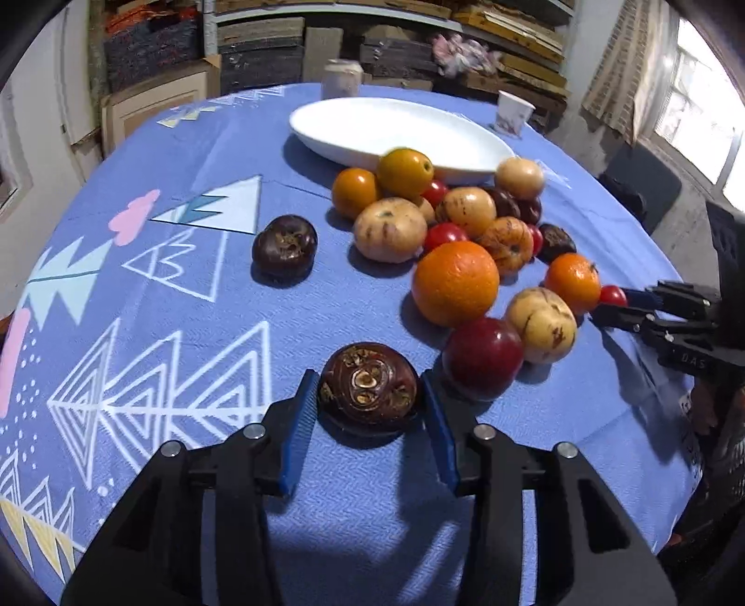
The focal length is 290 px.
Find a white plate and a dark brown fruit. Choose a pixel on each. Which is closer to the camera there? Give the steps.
White plate: at (350, 131), depth ≈ 30.7 cm
Dark brown fruit: at (368, 388), depth ≈ 10.9 cm
Depths: 10.9 < 30.7
Closer: dark brown fruit
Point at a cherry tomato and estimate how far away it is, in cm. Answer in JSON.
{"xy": [446, 232], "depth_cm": 17.2}
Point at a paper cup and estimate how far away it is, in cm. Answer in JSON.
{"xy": [513, 110], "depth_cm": 39.1}
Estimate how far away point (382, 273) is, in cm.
17.8
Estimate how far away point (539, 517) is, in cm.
5.2
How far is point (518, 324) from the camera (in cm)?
13.5
